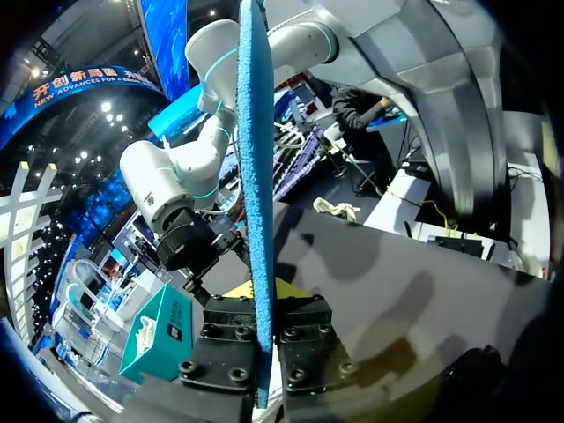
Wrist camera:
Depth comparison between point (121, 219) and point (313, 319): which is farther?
point (121, 219)
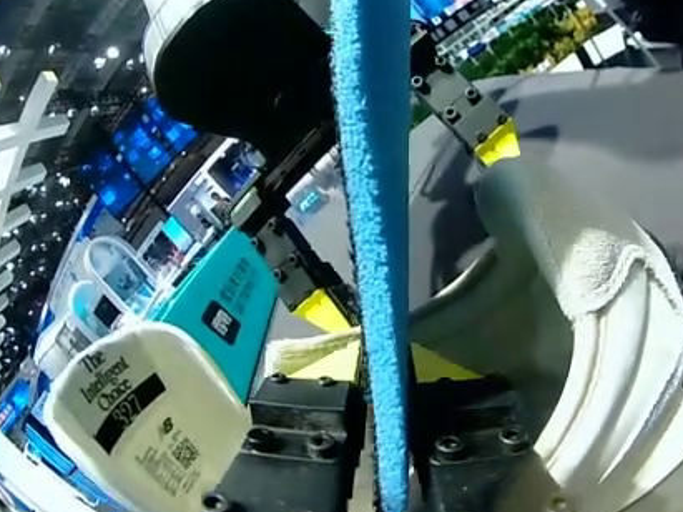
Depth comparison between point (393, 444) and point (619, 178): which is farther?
point (619, 178)
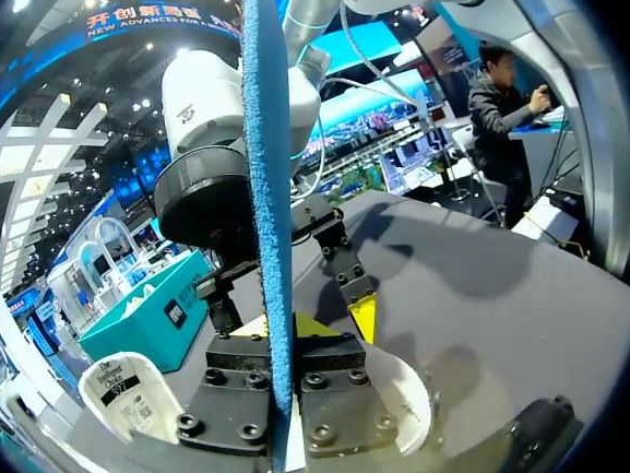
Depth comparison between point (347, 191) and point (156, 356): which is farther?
point (347, 191)
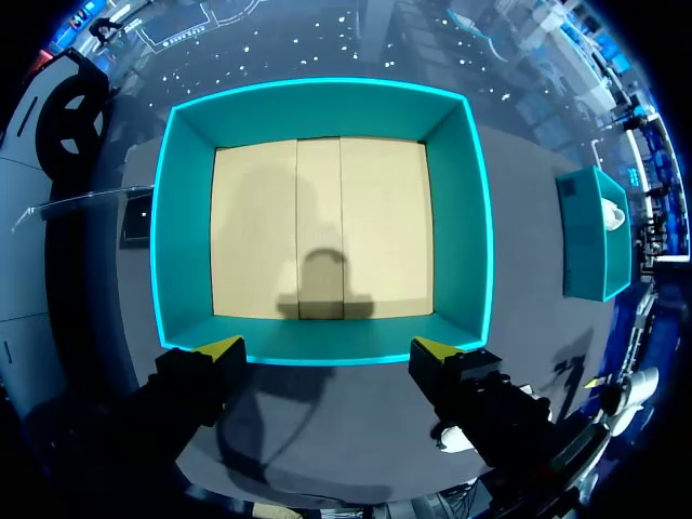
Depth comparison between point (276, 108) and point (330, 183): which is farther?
point (330, 183)
